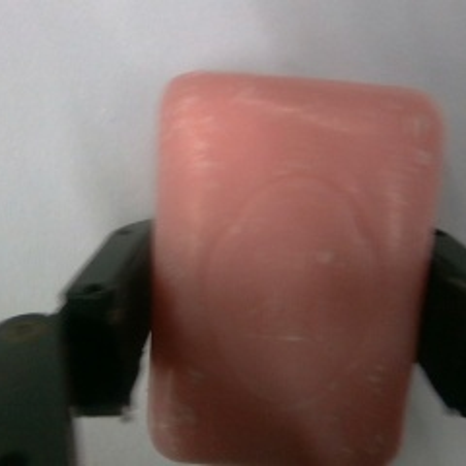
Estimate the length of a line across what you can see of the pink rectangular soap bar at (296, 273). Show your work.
Real span ≈ 4.5 cm
Edge pixels: (154, 264), (422, 281)
Span in pixels = √((422 - 154)² + (281 - 264)²) = 269 px
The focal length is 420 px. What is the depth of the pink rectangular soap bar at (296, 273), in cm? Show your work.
Depth = focal length × real span / span in pixels = 420 × 4.5 / 269 = 7.0 cm
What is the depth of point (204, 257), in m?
0.068
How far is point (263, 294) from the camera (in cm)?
6.9
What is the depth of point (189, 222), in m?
0.068
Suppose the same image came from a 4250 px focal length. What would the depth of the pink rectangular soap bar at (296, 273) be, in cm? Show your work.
Depth = focal length × real span / span in pixels = 4250 × 4.5 / 269 = 71.1 cm
